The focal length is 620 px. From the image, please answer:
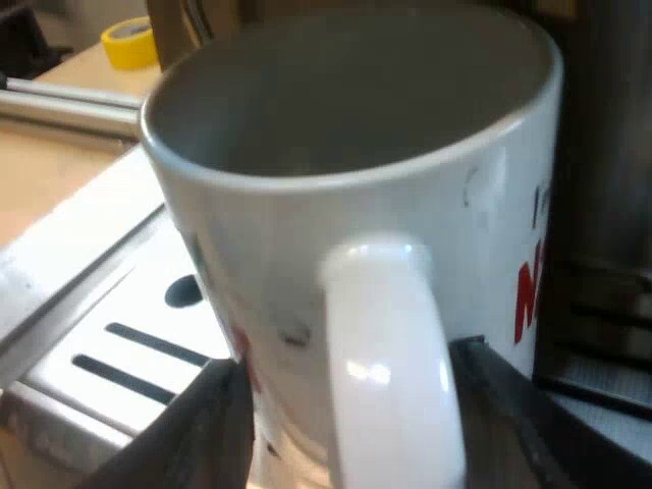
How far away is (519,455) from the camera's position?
8.6 centimetres

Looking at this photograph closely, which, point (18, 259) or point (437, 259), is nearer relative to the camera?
point (437, 259)

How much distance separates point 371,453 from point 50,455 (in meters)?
0.15

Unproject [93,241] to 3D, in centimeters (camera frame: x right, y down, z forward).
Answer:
(-10.7, -0.6, 27.7)

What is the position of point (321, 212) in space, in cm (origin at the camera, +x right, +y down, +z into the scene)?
(-0.2, -0.7, 9.9)

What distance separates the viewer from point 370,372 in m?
0.09

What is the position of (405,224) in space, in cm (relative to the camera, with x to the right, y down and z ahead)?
(1.2, -0.5, 10.3)

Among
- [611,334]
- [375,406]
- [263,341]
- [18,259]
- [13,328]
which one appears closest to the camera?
[375,406]

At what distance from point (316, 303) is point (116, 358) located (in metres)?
0.12

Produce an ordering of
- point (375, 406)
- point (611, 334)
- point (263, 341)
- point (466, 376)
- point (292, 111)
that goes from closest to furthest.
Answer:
point (375, 406) < point (466, 376) < point (263, 341) < point (292, 111) < point (611, 334)

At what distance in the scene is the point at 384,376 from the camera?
87mm

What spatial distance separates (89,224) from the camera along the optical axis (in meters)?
0.29

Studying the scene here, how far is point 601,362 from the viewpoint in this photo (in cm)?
18.5

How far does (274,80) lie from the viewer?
0.517 feet

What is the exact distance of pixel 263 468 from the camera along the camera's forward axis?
17.1 cm

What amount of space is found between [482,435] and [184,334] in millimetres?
138

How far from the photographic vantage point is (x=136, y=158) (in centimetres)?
33.2

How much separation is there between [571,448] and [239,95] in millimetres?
110

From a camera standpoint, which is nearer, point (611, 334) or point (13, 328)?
point (611, 334)

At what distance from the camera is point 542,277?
0.702 ft

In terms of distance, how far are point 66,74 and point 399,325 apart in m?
0.57

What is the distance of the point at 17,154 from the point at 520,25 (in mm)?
432
